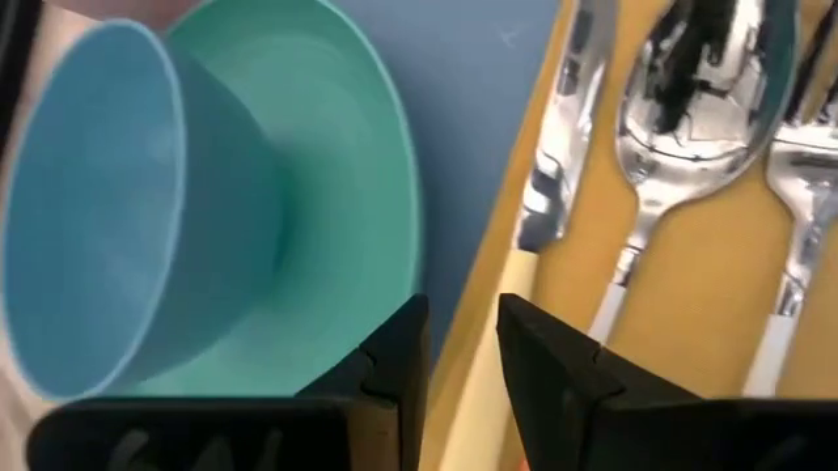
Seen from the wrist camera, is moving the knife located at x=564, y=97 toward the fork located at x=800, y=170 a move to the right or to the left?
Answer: right
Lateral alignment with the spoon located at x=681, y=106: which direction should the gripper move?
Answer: right
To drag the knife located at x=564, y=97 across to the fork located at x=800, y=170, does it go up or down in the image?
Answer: down
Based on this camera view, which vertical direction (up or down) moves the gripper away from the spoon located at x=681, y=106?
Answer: down
